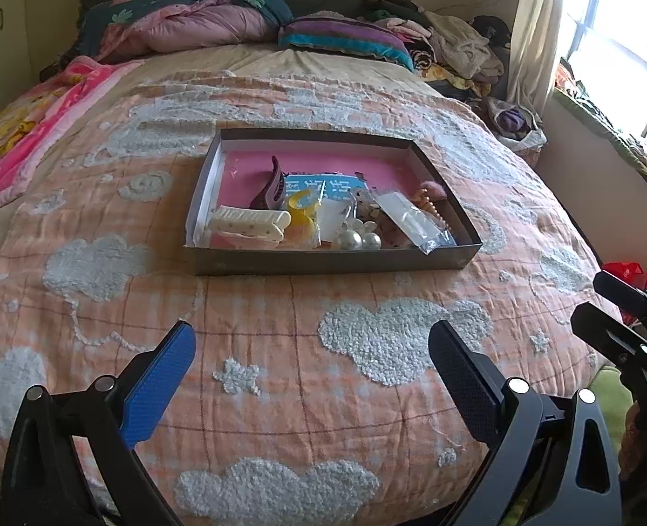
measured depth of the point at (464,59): 1250 mm
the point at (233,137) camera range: 366 mm
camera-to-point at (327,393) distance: 207 mm
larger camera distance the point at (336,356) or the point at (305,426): the point at (336,356)
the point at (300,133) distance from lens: 383 mm
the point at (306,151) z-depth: 398 mm
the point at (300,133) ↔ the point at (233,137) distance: 97 mm
